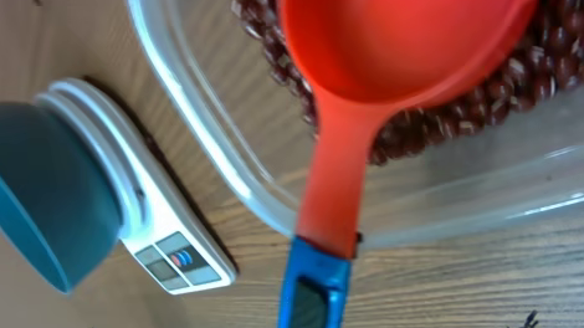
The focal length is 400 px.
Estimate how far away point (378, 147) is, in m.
0.14
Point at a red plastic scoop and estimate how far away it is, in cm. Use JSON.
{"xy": [395, 46], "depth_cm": 11.0}
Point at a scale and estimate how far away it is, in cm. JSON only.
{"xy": [172, 245], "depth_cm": 35.5}
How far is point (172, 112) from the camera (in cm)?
28.5
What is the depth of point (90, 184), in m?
0.30
